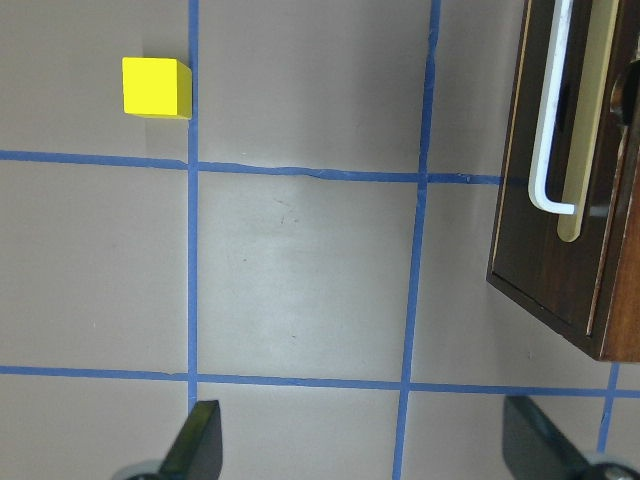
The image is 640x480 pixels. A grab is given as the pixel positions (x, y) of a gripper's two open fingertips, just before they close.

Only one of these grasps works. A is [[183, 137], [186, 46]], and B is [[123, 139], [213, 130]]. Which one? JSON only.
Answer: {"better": "A", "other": "slips"}

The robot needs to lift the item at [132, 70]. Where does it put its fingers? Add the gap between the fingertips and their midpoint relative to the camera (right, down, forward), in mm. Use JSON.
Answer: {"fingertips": [[117, 103], [206, 80]], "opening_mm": 89, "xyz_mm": [-154, -144, 446]}

